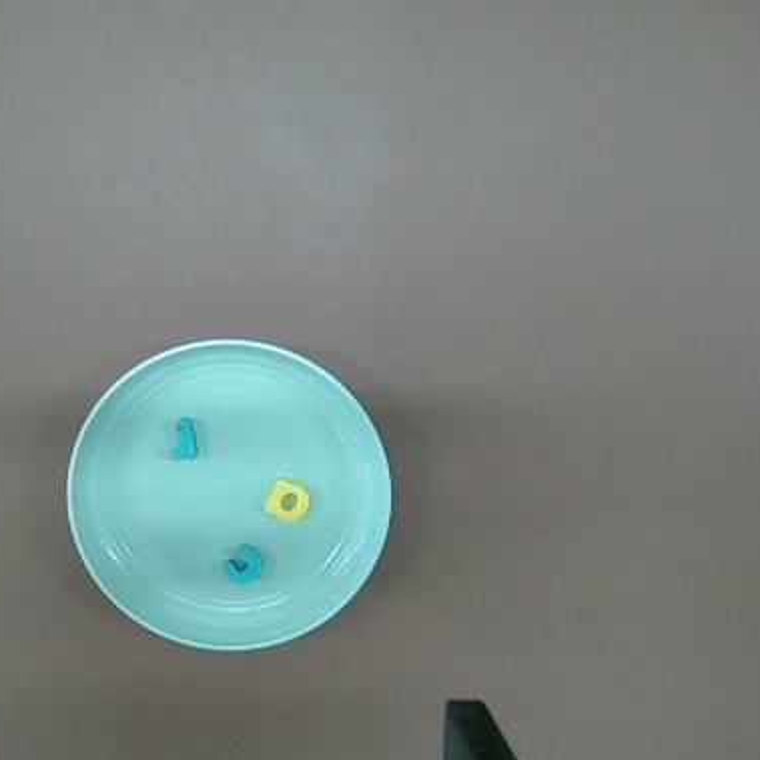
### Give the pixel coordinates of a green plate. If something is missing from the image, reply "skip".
119,536

